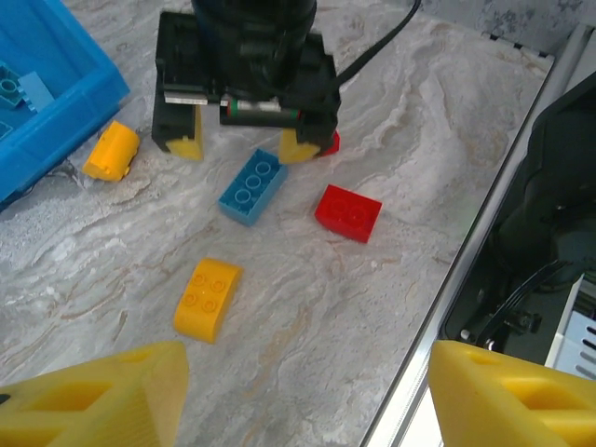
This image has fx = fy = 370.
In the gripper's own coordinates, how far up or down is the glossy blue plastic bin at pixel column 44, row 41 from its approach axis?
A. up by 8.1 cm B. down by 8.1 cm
A
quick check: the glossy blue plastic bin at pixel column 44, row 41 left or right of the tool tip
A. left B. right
A
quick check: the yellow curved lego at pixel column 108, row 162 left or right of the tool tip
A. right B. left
B
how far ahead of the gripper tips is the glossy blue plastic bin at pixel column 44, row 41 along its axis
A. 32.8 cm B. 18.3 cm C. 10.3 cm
A
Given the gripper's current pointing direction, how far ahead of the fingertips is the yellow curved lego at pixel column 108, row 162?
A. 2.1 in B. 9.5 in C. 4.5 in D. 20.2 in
B
